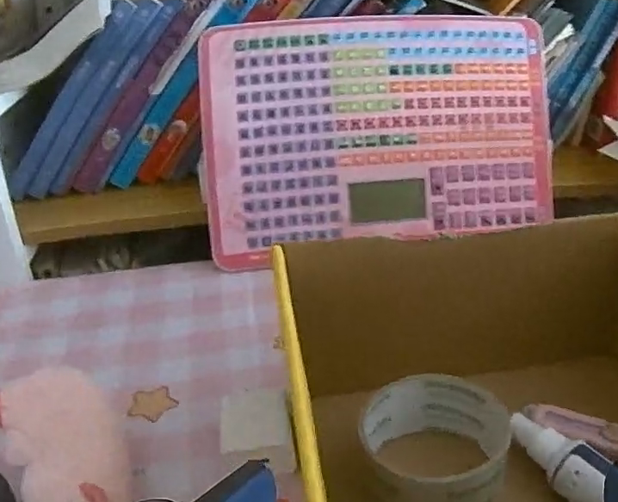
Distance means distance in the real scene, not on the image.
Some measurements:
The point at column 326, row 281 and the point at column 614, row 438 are 20.0 cm apart.
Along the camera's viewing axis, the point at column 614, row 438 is 34.4 cm out.
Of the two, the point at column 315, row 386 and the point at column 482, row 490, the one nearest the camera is the point at column 482, row 490.
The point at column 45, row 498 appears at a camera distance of 30.5 cm.
